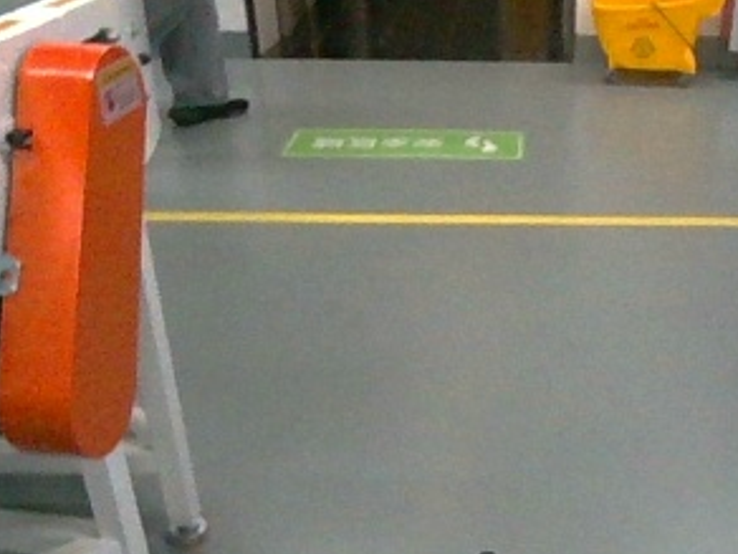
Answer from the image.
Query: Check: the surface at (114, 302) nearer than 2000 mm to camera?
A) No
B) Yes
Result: B
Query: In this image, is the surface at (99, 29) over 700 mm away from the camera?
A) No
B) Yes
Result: B
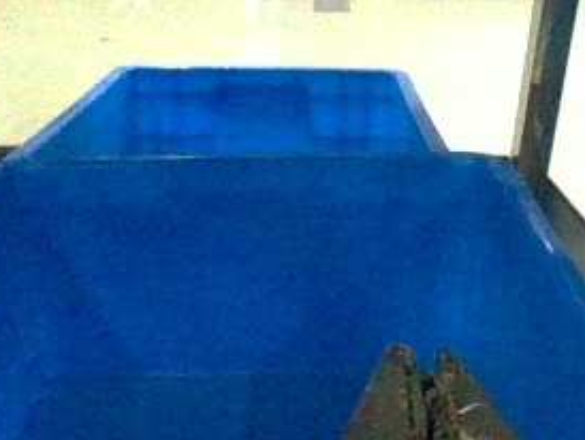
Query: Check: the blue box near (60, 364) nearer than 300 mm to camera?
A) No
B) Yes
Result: A
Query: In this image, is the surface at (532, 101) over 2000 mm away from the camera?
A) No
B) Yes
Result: A
